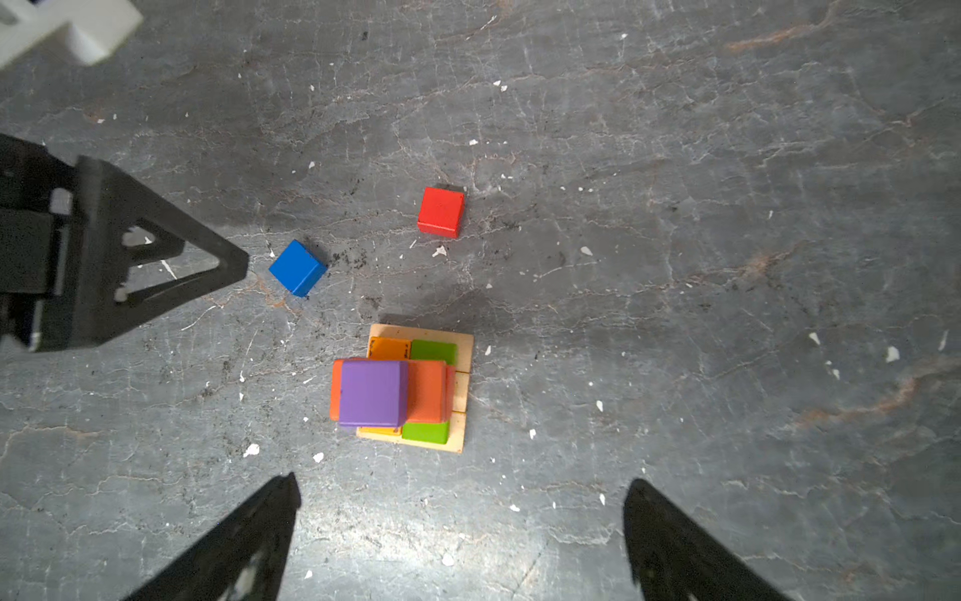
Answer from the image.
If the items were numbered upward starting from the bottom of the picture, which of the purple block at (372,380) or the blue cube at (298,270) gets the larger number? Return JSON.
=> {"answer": "the blue cube"}
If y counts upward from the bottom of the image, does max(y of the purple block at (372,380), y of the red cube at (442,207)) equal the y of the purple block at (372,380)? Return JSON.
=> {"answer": "no"}
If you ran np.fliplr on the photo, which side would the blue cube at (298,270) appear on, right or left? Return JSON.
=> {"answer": "right"}
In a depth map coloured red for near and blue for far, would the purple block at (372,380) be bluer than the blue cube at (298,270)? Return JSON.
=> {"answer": "no"}
